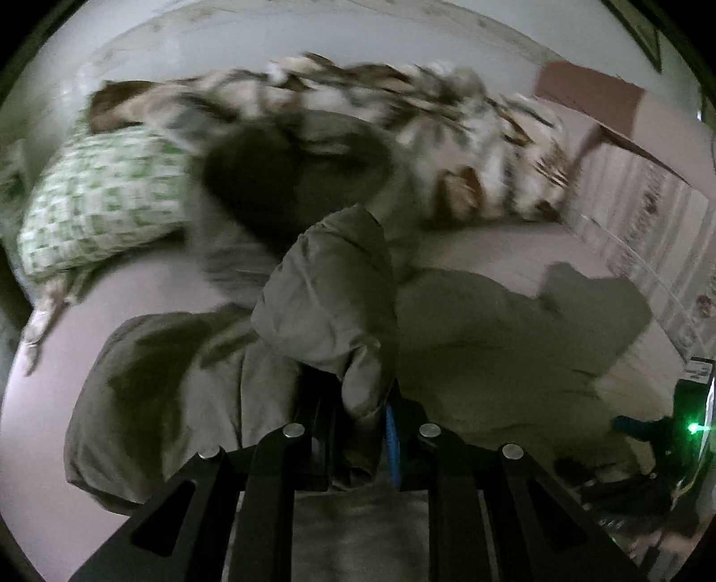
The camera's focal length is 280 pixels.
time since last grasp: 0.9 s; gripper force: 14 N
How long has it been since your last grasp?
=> 0.9 s
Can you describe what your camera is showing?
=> Your black gripper is holding up part of a rumpled grey-green garment spread on a bed, with a checked pillow and a bundled patterned blanket behind it.
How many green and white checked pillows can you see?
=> There is one green and white checked pillow.
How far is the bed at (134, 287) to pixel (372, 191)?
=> 38.4 centimetres
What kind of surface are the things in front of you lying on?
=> A pale pinkish bed.
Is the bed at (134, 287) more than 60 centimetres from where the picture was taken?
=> No
